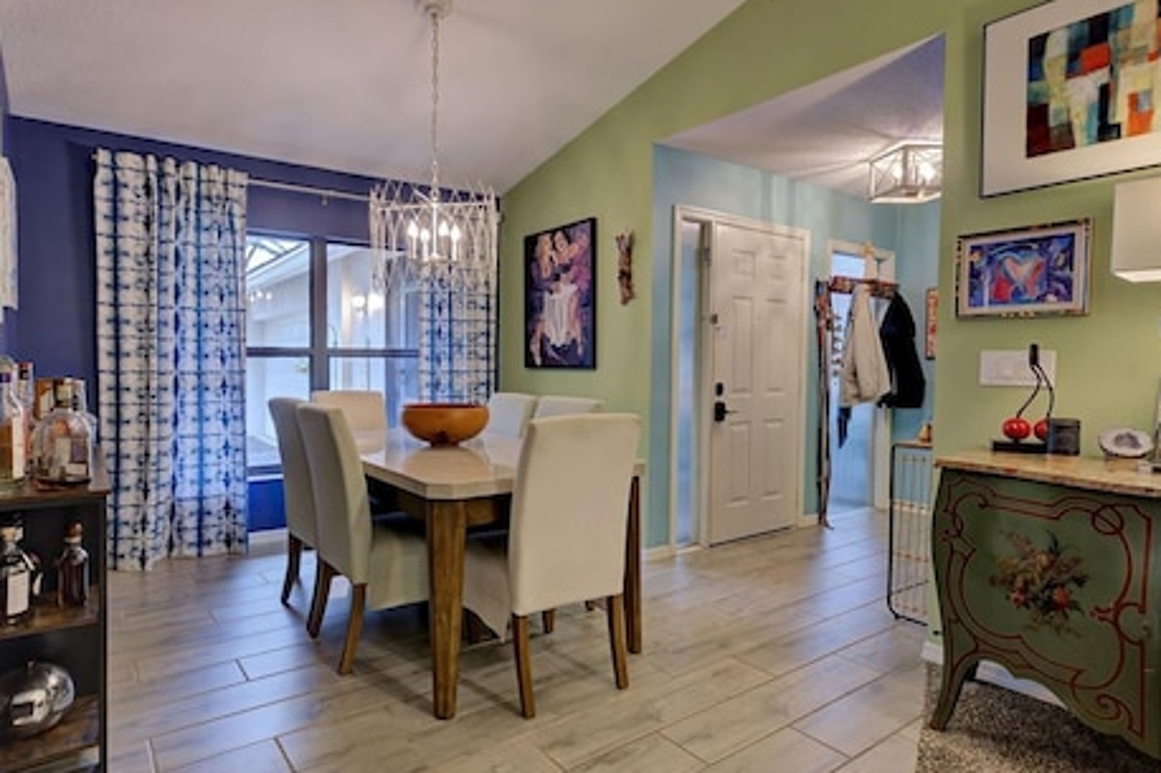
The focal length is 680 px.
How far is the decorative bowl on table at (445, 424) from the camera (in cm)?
290.8
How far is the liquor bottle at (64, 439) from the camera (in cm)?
184.9
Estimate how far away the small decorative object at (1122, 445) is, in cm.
204.5
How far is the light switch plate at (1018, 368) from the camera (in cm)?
247.1
